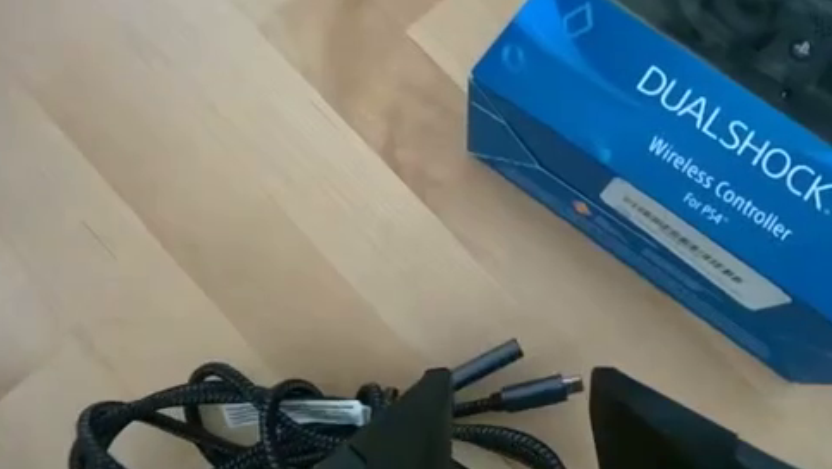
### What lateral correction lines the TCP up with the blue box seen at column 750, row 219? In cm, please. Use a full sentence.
Centering the tool tip on the blue box seen at column 750, row 219 calls for a sideways translation of 7.5 centimeters right.

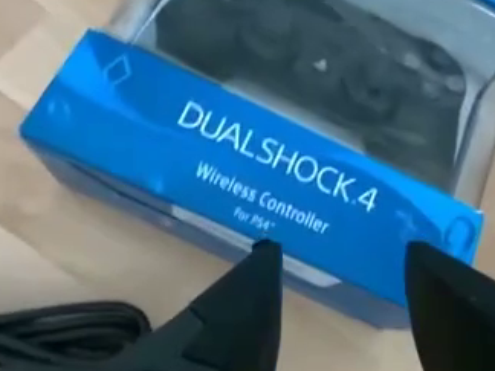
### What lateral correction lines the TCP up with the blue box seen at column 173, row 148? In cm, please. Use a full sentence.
Centering the tool tip on the blue box seen at column 173, row 148 calls for a sideways translation of 5.8 centimeters left.

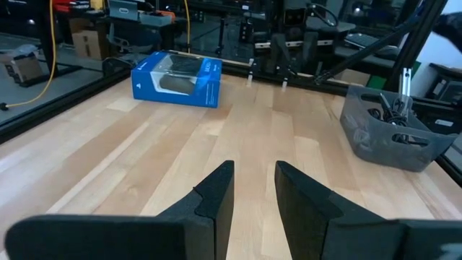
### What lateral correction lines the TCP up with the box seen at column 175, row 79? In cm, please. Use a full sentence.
Centering the tool tip on the box seen at column 175, row 79 calls for a sideways translation of 13.4 centimeters left.

